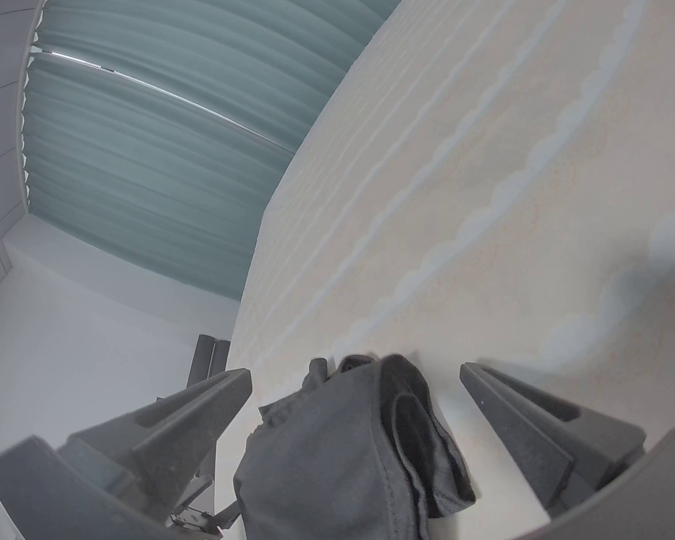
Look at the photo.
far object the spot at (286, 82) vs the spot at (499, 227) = the spot at (286, 82)
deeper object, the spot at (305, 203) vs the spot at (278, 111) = the spot at (278, 111)
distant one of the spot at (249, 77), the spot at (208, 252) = the spot at (208, 252)
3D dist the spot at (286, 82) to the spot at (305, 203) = 115 cm
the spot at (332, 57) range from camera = 101 cm
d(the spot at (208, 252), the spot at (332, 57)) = 176 cm
